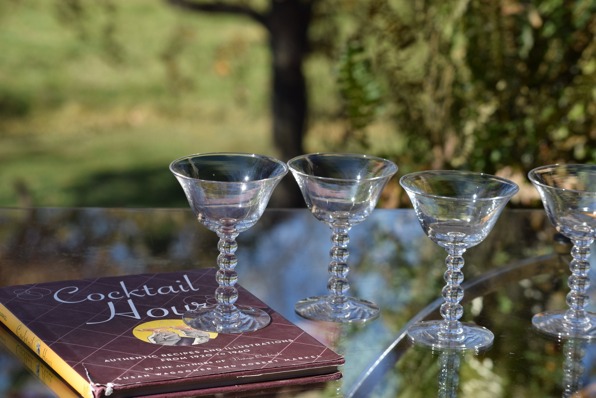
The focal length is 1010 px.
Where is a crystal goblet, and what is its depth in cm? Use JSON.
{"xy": [227, 217], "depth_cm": 73.7}
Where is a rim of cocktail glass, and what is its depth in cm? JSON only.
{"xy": [459, 172], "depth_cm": 79.6}
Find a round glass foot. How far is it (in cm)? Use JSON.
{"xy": [230, 323], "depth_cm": 73.1}
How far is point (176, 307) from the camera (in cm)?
75.6
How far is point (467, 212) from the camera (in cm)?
72.6
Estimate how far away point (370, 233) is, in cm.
99.1
